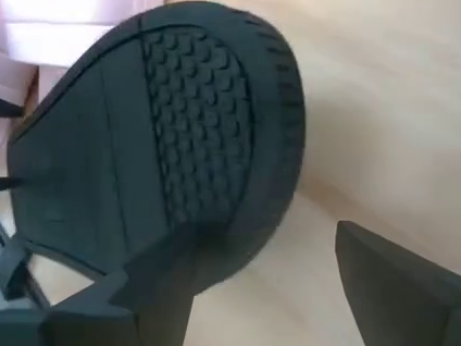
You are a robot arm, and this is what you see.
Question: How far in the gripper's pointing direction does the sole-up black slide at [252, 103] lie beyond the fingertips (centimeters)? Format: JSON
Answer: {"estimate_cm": 0.9}

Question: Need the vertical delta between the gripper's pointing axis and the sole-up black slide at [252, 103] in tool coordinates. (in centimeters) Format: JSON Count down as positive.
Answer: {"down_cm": -3.8}

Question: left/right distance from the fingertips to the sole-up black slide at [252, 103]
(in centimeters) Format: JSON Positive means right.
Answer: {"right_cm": -0.6}

